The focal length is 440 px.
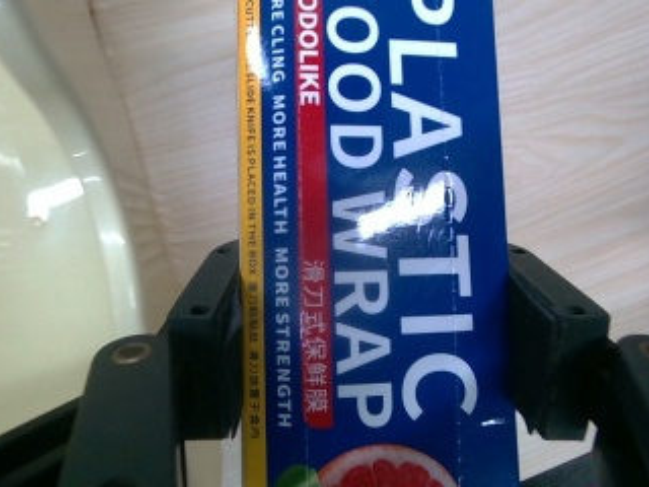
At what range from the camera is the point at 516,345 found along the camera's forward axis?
0.277 ft

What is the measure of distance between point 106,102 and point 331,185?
237 mm

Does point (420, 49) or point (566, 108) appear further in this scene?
point (566, 108)

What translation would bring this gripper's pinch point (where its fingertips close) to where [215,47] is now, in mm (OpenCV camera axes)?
(-79, -132, 168)

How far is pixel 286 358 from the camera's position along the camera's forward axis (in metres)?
0.083

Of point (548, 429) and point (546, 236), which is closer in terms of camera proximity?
point (548, 429)

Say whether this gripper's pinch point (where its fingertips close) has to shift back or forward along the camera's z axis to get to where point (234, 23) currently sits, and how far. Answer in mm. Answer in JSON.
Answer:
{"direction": "forward", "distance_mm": 168}

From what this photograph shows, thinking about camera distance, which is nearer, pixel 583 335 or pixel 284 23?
pixel 583 335

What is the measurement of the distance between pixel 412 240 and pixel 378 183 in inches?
0.52

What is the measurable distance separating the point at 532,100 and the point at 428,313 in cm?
30.1

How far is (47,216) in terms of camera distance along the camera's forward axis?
0.272m

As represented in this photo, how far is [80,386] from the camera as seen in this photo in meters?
0.283

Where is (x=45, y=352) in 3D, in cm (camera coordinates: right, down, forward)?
(-17.8, 6.9, 27.7)

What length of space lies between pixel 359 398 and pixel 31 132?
0.281 meters

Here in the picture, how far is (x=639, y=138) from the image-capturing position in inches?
13.67

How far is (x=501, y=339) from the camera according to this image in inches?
3.40

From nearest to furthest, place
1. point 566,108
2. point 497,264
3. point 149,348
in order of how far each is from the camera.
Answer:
point 149,348
point 497,264
point 566,108

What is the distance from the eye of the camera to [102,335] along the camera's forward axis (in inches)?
11.19

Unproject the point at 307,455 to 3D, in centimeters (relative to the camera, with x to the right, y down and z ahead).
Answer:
(-0.3, 3.9, 8.0)

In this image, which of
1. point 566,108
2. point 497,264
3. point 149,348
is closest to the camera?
point 149,348

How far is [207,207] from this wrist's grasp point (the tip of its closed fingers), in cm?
19.7

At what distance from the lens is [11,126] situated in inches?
10.43

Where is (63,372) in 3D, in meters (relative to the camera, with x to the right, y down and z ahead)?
(-0.168, 0.083, 0.280)

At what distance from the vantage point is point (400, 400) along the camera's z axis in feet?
0.271

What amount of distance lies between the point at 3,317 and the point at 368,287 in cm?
28.2

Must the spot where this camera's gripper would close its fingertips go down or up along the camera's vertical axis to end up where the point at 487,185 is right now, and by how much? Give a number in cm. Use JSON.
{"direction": "up", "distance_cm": 1.8}

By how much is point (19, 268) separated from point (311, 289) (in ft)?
0.870
